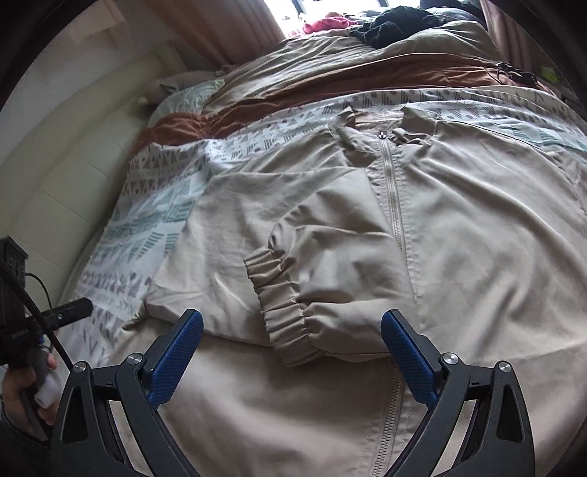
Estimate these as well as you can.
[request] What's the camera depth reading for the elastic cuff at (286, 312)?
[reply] 15.9 cm
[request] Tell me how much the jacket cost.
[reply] I can't tell from the photo.
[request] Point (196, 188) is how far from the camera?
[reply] 49.0 cm
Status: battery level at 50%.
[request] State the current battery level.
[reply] 50%.
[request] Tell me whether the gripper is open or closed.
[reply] The gripper is open.
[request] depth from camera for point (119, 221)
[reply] 61.1 cm
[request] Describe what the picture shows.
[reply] A beige zip-up jacket is spread out on a bed with a patterned cover, with two gripper fingers with blue pads in front of it and a hand holding a black device at the left edge.
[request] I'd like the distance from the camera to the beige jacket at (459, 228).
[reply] 18.1 cm
